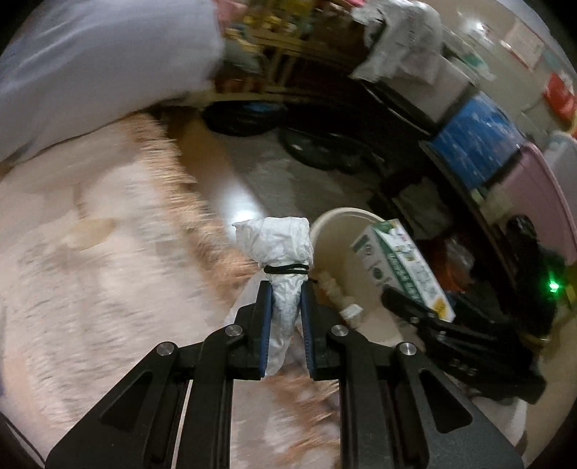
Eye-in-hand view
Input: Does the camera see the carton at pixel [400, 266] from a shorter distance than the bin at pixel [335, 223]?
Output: yes
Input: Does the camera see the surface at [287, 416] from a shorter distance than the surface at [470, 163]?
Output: yes
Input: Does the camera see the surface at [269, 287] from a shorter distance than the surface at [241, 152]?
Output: yes
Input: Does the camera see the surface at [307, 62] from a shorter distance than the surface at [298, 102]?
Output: yes
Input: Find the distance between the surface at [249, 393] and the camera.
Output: 131 millimeters
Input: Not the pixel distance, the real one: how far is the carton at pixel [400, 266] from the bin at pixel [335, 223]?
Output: 266 millimeters
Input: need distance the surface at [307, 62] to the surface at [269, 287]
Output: 1102 millimeters
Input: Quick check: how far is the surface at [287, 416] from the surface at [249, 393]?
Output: 37 millimeters
